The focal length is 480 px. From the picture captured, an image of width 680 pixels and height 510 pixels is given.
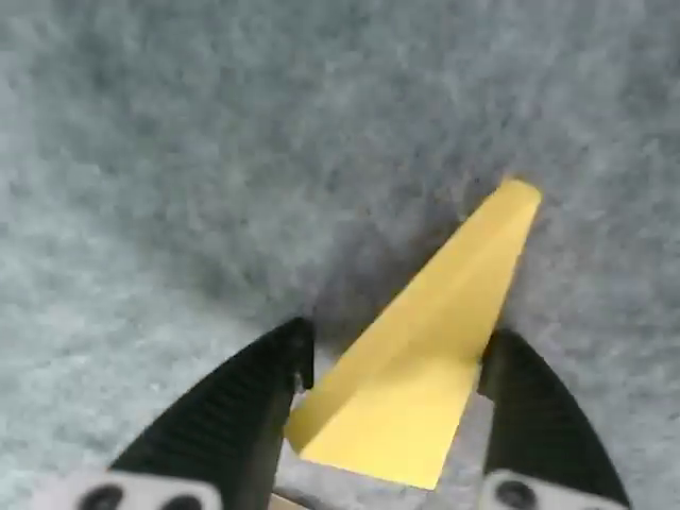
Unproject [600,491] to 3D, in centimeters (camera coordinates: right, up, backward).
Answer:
(4.2, -3.8, -7.6)

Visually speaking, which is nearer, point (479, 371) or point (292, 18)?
point (292, 18)

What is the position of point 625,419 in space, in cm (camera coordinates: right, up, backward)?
(8.0, -4.6, -13.3)

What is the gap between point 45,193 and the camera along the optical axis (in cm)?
10.2

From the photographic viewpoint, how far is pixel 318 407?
10.3cm

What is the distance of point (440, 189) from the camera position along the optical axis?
0.322 ft

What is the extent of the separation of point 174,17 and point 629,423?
148mm

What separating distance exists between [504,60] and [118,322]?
10.4 cm

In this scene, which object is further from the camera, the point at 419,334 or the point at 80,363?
the point at 80,363

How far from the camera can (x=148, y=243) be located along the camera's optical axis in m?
0.108

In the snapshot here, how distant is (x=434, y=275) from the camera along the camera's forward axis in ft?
0.336

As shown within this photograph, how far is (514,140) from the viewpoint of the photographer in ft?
0.303

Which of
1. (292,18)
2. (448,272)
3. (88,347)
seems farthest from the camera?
(88,347)

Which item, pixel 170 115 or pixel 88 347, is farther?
pixel 88 347

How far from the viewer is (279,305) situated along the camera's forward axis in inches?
4.53

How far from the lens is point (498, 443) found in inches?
3.33

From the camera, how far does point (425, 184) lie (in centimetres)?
9.7

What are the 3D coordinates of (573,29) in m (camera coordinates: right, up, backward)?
(0.040, 0.037, -0.081)

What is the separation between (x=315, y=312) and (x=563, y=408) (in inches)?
2.22

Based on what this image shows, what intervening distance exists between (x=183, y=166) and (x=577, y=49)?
7.5 centimetres

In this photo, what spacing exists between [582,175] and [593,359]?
2.02 inches

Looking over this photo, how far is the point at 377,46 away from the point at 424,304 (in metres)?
0.051

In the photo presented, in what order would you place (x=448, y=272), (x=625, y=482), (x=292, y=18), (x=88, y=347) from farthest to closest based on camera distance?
1. (x=625, y=482)
2. (x=88, y=347)
3. (x=448, y=272)
4. (x=292, y=18)
